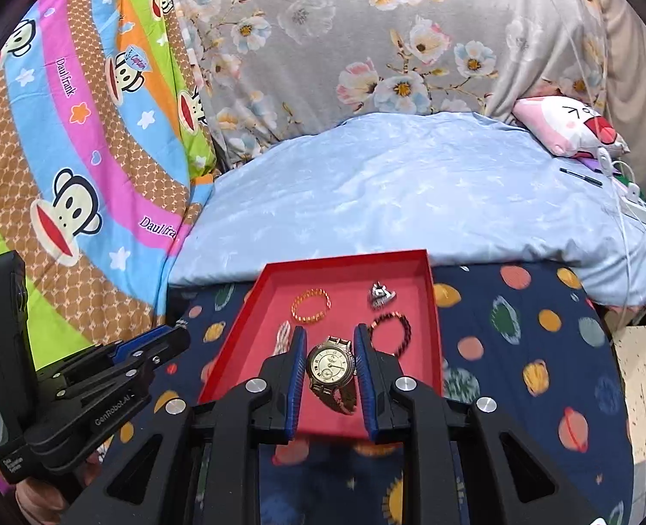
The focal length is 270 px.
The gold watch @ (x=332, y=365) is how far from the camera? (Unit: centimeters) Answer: About 10.9 centimeters from the camera.
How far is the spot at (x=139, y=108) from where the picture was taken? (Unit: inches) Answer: The depth is 23.5 inches.
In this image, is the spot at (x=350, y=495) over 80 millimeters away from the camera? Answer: Yes.
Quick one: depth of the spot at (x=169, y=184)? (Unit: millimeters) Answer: 662 millimeters or so.
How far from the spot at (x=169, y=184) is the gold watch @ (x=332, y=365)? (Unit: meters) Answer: I get 0.764 meters.
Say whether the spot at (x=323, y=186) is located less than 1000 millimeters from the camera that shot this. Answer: Yes.
